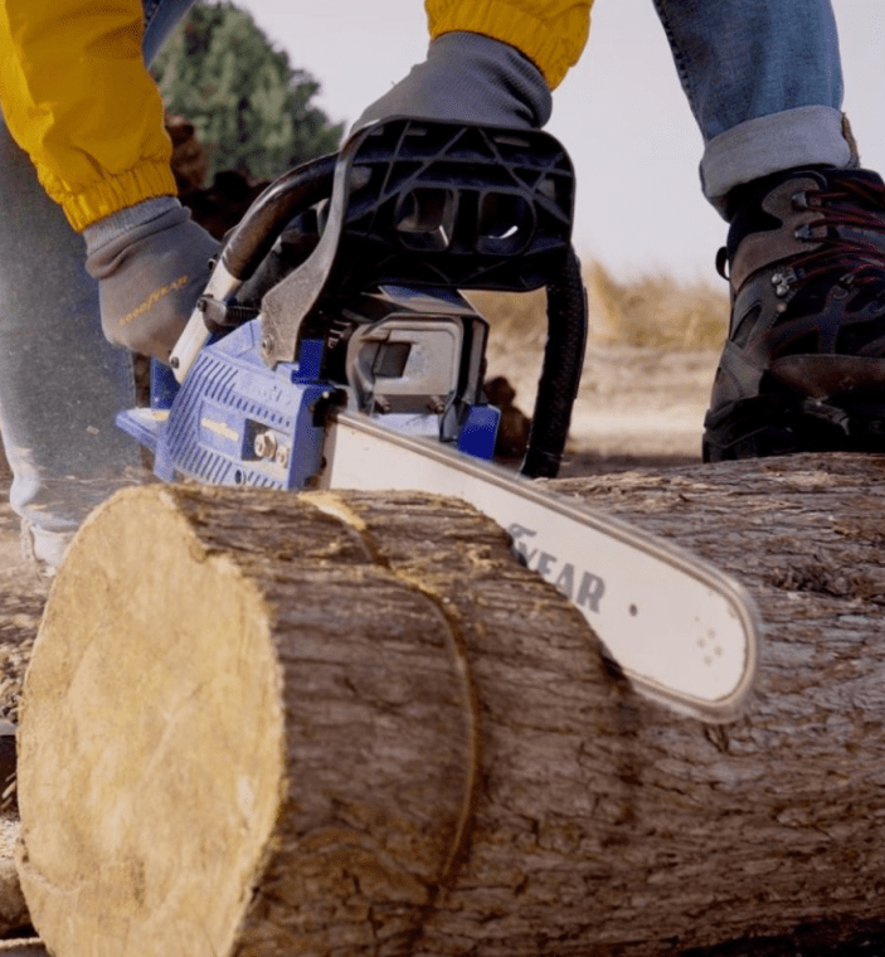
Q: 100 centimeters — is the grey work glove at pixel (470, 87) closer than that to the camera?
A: No
